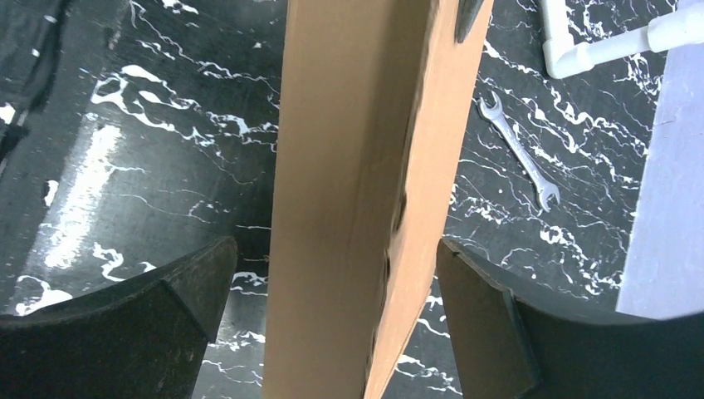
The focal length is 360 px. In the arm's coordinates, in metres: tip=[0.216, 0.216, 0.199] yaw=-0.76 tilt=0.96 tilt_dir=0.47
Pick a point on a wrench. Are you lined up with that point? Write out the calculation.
Wrench: pixel (492, 114)
Spot straight below the gripper: (249, 226)
Error right in the picture: about 0.280 m
Error up in the picture: about 0.124 m
Picture right, in the arm's axes = (cos(yaw), sin(yaw)) = (cos(-0.76), sin(-0.76)) = (0.725, -0.689)
Picture up, in the arm's axes = (-sin(yaw), cos(yaw)) = (0.689, 0.725)
Move = error right * picture right + error up * picture up = 0.280 * (0.725, -0.689) + 0.124 * (0.689, 0.725) = (0.288, -0.103) m
Target = tip + move = (0.216, 0.216) + (0.288, -0.103) = (0.504, 0.113) m
Distance to move = sqrt(0.288^2 + (-0.103)^2) = 0.306 m
Lined up (within 0.02 m)? 0.306 >= 0.02, so no
